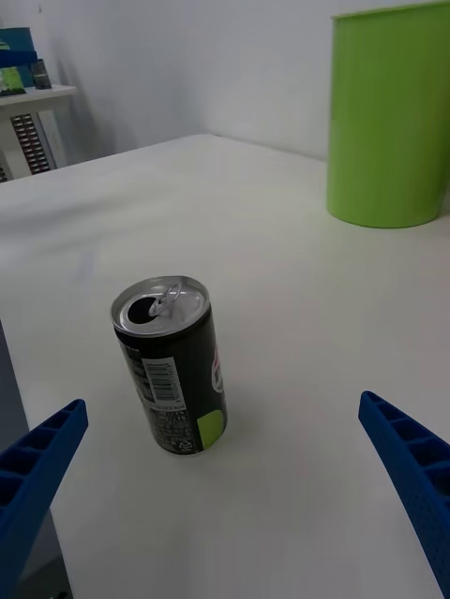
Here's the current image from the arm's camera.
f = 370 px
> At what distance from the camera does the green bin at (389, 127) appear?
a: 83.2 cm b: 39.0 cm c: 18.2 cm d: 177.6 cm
b
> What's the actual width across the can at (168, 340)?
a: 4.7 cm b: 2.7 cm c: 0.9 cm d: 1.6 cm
a
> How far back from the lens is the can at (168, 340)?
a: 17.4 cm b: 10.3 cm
a
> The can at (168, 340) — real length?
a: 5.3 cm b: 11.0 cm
b
